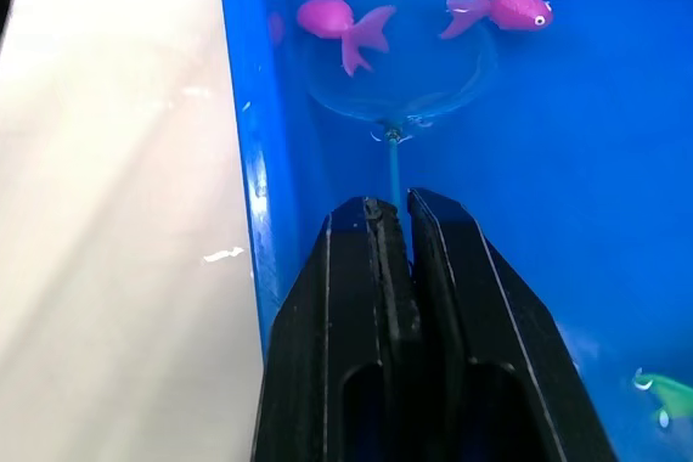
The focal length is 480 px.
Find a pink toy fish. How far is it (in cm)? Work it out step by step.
Location: (324, 17)
Edges: (309, 32), (386, 43)
Size in pixels = sqrt((386 - 309)**2 + (43 - 32)**2) = 78 px
True size ~ 3.0 cm
Distance from the camera = focal length * true size / size in pixels = 480 * 3.0 / 78 = 18.5 cm
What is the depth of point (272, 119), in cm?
10.9
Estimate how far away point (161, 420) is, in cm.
15.8
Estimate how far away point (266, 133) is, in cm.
10.3
